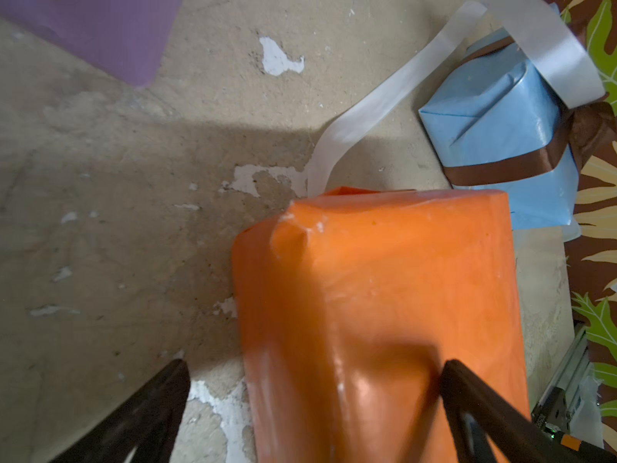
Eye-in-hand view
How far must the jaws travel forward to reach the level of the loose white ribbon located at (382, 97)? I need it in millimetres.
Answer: 169 millimetres.
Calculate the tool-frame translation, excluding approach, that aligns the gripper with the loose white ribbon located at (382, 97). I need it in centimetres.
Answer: 5.1 centimetres right and 8.2 centimetres up.
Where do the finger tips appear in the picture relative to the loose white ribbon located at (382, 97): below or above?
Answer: Below.
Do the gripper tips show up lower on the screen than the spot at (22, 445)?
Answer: No.
